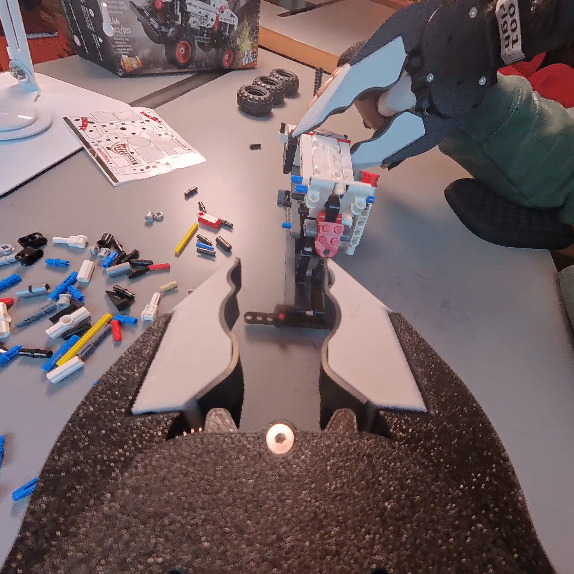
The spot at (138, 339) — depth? Looks like 0.081 m.
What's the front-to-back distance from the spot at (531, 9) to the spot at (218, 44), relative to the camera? It's 0.276 m farther away.
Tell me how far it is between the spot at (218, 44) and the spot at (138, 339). Looks like 0.553 m.
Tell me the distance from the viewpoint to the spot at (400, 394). Estimated at 0.065 m.
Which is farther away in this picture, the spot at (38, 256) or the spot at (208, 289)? Looks like the spot at (38, 256).
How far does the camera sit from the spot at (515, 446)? It's about 0.179 m away.
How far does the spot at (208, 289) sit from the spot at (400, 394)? approx 0.082 m
